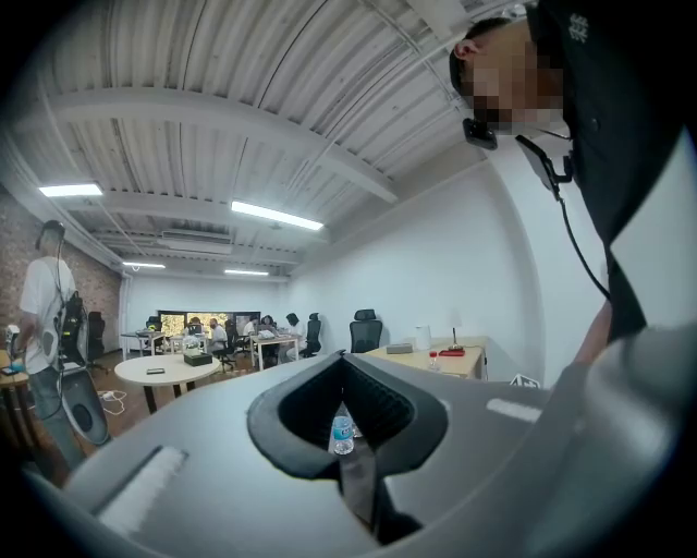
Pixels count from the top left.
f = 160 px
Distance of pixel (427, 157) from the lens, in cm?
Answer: 172.4 cm
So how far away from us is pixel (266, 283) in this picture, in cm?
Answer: 472.0 cm
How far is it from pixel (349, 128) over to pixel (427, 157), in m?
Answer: 1.096 m
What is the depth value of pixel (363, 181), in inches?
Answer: 69.6 in
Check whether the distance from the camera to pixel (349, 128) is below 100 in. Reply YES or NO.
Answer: YES
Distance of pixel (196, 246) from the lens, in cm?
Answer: 258.9 cm
